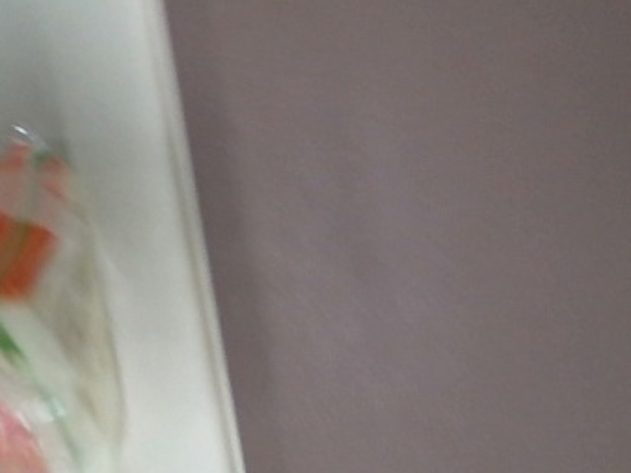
Question: Give me the depth of the spot at pixel column 255, row 261. Use centimetres.
Answer: ~30.7 centimetres

Question: Measure the spot at pixel column 66, row 382 to the spot at pixel column 255, row 261, straight line. Use centimetres.
Answer: ~9.3 centimetres

Question: The spot at pixel column 241, row 138 is how far from the camera? Use centimetres.
Answer: ~30.1 centimetres

Question: Determine whether the spot at pixel column 67, row 265 is located at a distance greater than 40 centimetres from the camera. (yes/no)
Answer: no

Question: Give me the depth of the spot at pixel column 259, row 274. Use centimetres.
Answer: ~30.8 centimetres

Question: quick q: the spot at pixel column 66, row 382 under 40 centimetres from the cam? (yes/no)
Answer: yes

